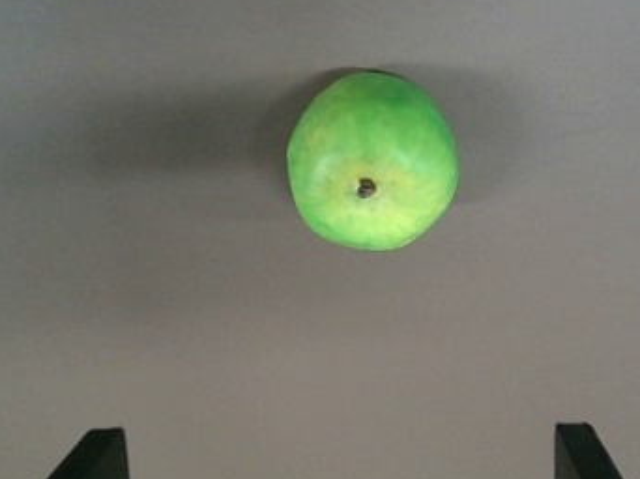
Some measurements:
Determine how far the end effector tips are from the green apple at (371, 154). No need to be exact. The gap is 16 centimetres.
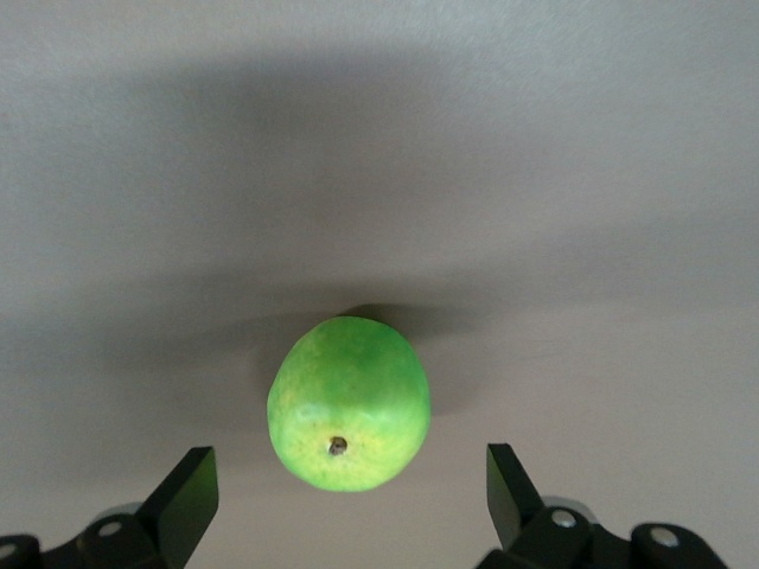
Determine how far the end effector tips are from the green apple at (349, 396). No need to be exact. The gap is 4 centimetres.
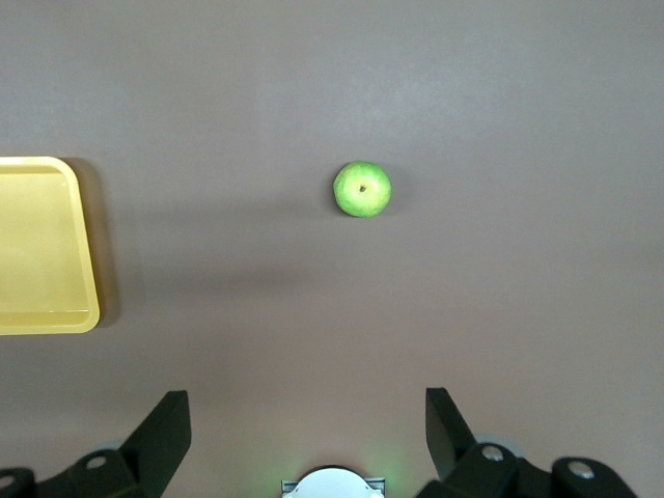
Determine how far the end effector tips are from the green apple at (363, 187). No need to be exact. The gap is 39 centimetres.
